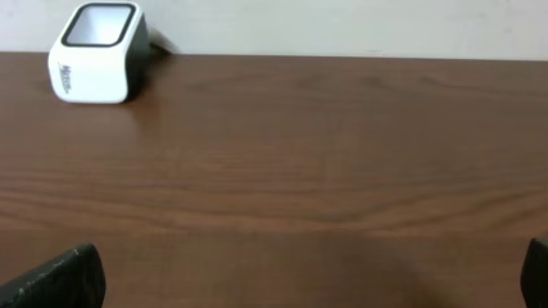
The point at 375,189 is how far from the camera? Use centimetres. Around 35.9cm.
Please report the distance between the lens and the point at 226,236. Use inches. Around 12.8in.
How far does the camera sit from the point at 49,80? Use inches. Around 22.0in.
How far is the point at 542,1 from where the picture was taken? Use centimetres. Around 51.7cm.
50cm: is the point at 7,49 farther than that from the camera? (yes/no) Yes.
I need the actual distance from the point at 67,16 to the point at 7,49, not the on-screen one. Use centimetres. Around 11.8cm.
